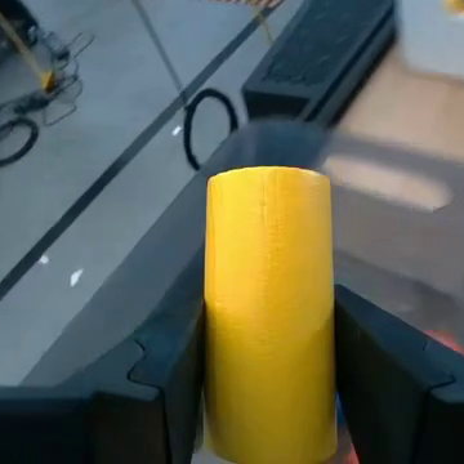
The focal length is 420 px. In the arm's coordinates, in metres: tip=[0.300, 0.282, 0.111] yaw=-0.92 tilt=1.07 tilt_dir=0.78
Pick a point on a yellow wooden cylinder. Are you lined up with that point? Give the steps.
Yellow wooden cylinder: at (268, 309)
Going straight down, the gripper lands at: (268, 309)
Offset right in the picture ≈ 0.004 m
Offset up in the picture ≈ -0.013 m
Picture right, in the arm's axes = (cos(yaw), sin(yaw)) = (cos(-0.92), sin(-0.92)) = (0.606, -0.796)
Picture up, in the arm's axes = (-sin(yaw), cos(yaw)) = (0.796, 0.606)
Move = offset right × picture right + offset up × picture up = 0.004 × (0.606, -0.796) + (-0.013) × (0.796, 0.606) = (-0.008, -0.011) m
New position = tip + move = (0.300, 0.282) + (-0.008, -0.011) = (0.292, 0.271) m
Distance to move = √((-0.008)² + (-0.011)²) = 0.014 m
Lined up (within 0.02 m)? 0.014 < 0.02, so yes
